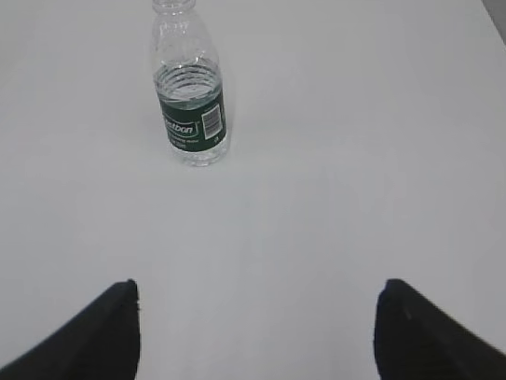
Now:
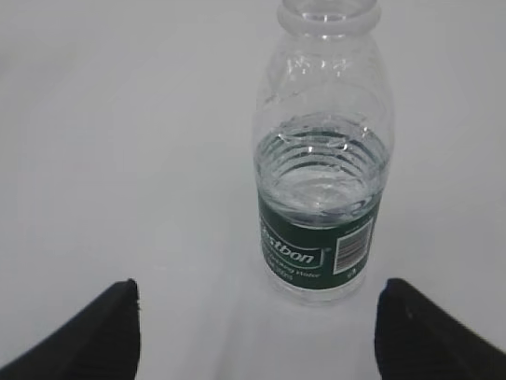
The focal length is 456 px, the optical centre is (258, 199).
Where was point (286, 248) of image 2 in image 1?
[178, 126]
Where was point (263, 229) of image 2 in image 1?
[165, 120]
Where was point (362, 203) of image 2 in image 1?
[210, 92]
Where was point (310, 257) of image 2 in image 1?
[191, 128]
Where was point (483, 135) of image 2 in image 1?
[294, 67]
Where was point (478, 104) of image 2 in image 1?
[292, 48]
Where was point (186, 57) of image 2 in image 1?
[100, 36]
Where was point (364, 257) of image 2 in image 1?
[222, 130]
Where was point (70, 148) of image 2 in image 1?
[30, 104]
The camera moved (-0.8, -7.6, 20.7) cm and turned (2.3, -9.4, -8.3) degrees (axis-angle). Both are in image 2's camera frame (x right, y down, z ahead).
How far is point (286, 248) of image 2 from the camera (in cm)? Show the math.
Same point in image 1: (178, 126)
Lens distortion: small
Corrected for the turn = (178, 126) rotated by (-2.3, 9.4, 8.3) degrees = (263, 140)
Disparity in y = 140 − 248 = -108 px
Pixels from centre = 140 − 199 = -59 px
Depth = (focal length × move down − pixels from centre × move ahead) ÷ disparity = (456 × (-7.6) − (-59) × 20.7) ÷ (-108) = (-3465.6 − (-1221.3)) ÷ (-108) = -2244.3 ÷ (-108) = 20.8 cm
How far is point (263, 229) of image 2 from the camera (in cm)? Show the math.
Same point in image 1: (165, 120)
Lens distortion: small
Corrected for the turn = (165, 120) rotated by (-2.3, 9.4, 8.3) degrees = (252, 133)
Disparity in y = 133 − 229 = -96 px
Pixels from centre = 133 − 199 = -66 px
Depth = (focal length × move down − pixels from centre × move ahead) ÷ disparity = (456 × (-7.6) − (-66) × 20.7) ÷ (-96) = (-3465.6 − (-1366.2)) ÷ (-96) = -2099.4 ÷ (-96) = 21.9 cm
